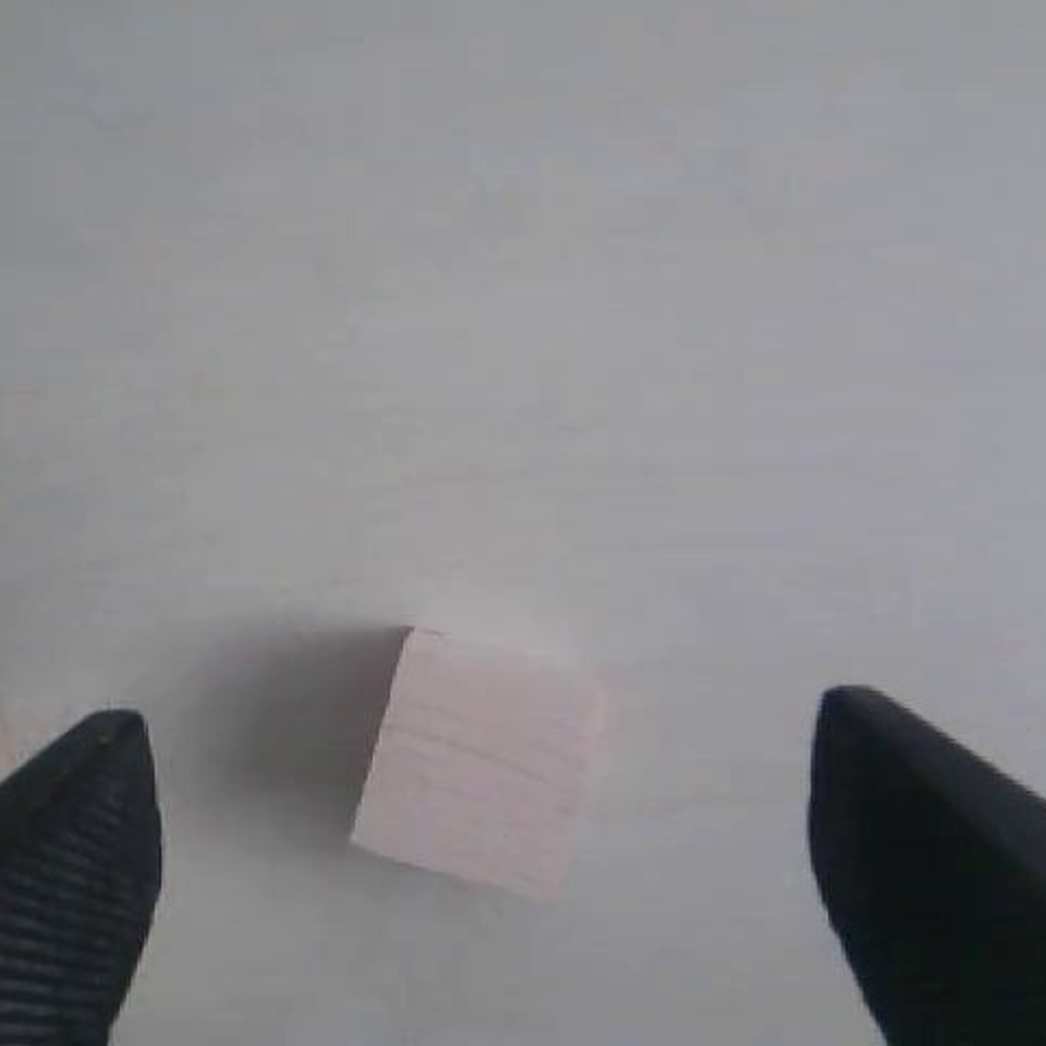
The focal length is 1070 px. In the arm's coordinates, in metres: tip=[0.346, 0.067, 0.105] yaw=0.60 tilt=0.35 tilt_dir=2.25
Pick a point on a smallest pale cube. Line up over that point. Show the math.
Smallest pale cube: pixel (491, 735)
Where the gripper would land: (478, 654)
Offset right in the image ≈ 0.003 m
Offset up in the image ≈ -0.014 m
Image right, in the arm's axes = (cos(yaw), sin(yaw)) = (cos(0.60), sin(0.60)) = (0.825, 0.565)
Image up, in the arm's axes = (-sin(yaw), cos(yaw)) = (-0.565, 0.825)
Move = offset right × image right + offset up × image up = 0.003 × (0.825, 0.565) + (-0.014) × (-0.565, 0.825) = (0.010, -0.010) m
Target = tip + move = (0.346, 0.067) + (0.010, -0.010) = (0.356, 0.057) m
Distance to move = √(0.010² + (-0.010)²) = 0.014 m
Lined up already (within 0.02 m)? 0.014 < 0.02, so yes
